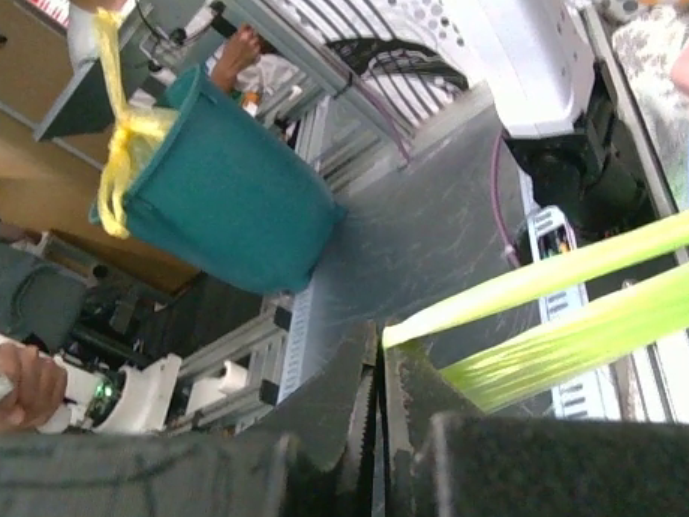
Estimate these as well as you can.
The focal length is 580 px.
how far away is the spot at pixel (195, 120) from the camera in this shot -> Relative to the camera, the spot at pixel (195, 120) sits at a depth of 70.8cm.
how far away is the spot at pixel (167, 289) from the camera in this shot -> Relative to the camera, the spot at pixel (167, 289) sits at a depth of 401.4cm.
how far away is the spot at pixel (108, 303) from the camera in this shot -> Relative to the camera, the spot at pixel (108, 303) sits at a depth of 376.6cm.
